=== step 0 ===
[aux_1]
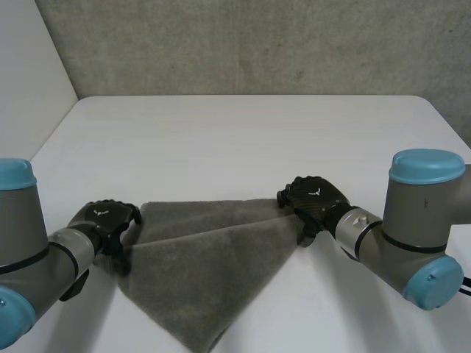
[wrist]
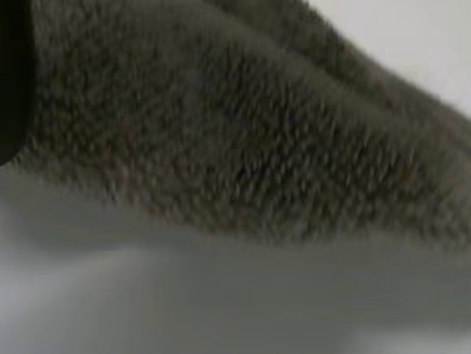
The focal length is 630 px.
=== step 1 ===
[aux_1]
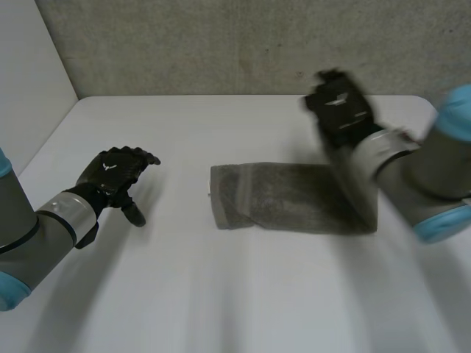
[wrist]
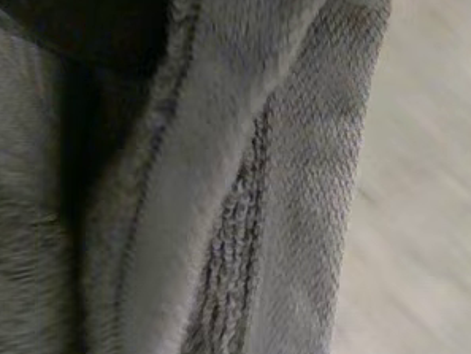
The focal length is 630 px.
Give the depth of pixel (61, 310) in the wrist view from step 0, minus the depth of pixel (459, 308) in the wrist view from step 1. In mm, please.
-360 mm

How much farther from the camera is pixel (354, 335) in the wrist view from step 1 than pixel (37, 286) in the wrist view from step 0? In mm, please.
388 mm

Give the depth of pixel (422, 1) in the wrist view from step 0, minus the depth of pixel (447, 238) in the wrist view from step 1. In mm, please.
-185 mm

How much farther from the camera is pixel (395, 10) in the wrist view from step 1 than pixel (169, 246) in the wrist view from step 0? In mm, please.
386 mm

